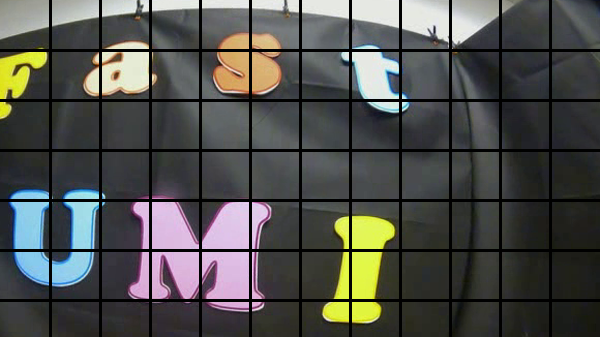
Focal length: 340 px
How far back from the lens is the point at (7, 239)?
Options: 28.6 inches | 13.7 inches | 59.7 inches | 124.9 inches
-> 28.6 inches
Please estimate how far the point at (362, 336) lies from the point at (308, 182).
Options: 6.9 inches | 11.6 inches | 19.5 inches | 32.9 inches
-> 19.5 inches
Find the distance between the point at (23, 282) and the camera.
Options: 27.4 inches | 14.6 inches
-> 27.4 inches
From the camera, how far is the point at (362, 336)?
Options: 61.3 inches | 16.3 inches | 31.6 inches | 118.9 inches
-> 31.6 inches
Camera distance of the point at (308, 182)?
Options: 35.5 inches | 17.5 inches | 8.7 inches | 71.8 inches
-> 35.5 inches
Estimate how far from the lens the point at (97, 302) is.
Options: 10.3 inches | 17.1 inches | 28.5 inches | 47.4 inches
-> 28.5 inches
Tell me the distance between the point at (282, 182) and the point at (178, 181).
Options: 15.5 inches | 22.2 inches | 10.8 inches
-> 10.8 inches
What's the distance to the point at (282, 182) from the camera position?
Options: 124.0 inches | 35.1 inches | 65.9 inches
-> 35.1 inches
